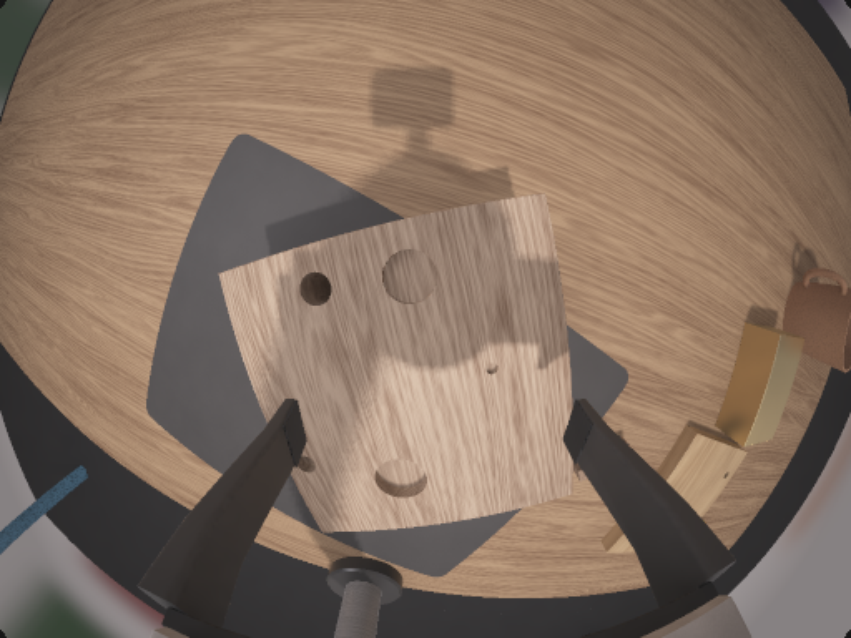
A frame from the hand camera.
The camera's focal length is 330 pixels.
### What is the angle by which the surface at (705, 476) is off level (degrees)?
0°

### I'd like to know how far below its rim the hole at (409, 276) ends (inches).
0.2 inches

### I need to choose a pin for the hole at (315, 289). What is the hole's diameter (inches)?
0.7 inches

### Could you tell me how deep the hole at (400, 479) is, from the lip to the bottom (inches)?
0.4 inches

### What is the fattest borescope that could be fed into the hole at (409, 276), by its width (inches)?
1.0 inches

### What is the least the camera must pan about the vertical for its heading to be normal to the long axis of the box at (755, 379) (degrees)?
85°

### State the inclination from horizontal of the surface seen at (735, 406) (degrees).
90°

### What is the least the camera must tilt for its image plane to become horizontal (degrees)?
12°

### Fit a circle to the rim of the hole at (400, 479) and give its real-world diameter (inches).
1.2 inches

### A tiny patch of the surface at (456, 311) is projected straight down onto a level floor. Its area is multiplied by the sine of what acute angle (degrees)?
90°

